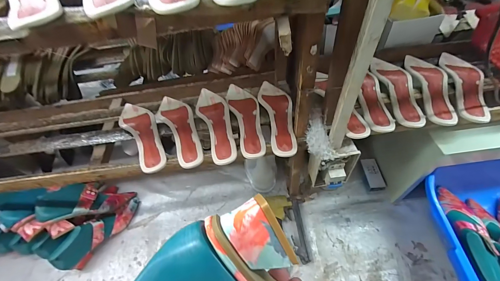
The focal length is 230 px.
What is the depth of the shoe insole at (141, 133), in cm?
55.3
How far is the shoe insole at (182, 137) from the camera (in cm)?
55.5
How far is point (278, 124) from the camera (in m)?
0.553
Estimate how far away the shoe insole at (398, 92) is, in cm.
54.1
